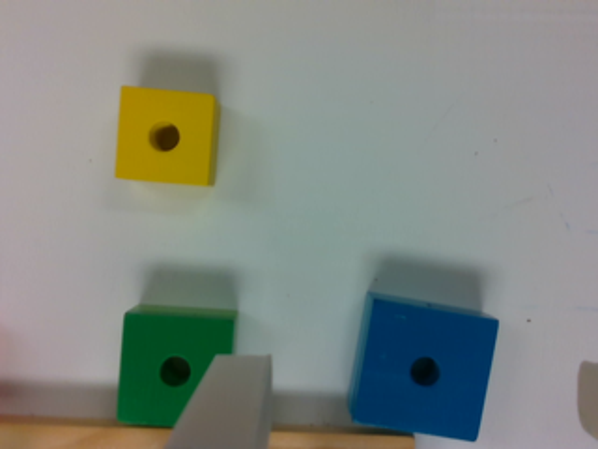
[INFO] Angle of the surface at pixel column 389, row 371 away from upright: 89 deg
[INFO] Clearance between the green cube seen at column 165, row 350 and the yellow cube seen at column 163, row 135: 0.070 m
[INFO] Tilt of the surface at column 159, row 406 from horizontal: 2 deg
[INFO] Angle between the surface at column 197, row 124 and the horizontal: 1 deg
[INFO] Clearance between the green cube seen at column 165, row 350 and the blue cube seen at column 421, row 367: 0.069 m
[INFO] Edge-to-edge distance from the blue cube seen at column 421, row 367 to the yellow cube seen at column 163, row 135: 0.106 m
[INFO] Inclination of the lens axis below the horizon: 88 deg
